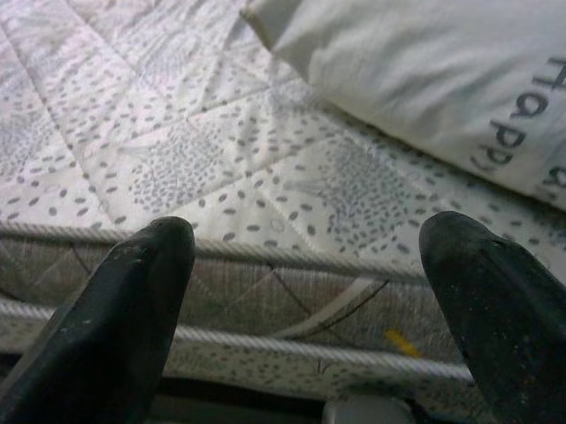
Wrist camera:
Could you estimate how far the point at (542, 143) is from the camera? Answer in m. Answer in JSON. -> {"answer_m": 0.202}
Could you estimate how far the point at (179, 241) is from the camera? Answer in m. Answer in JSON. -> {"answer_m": 0.091}
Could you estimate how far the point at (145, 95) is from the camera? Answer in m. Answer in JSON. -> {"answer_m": 0.358}
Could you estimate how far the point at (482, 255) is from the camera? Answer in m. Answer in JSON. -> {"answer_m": 0.073}
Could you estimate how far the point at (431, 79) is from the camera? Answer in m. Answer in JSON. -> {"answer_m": 0.229}
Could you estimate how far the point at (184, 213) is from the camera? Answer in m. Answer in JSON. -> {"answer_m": 0.254}
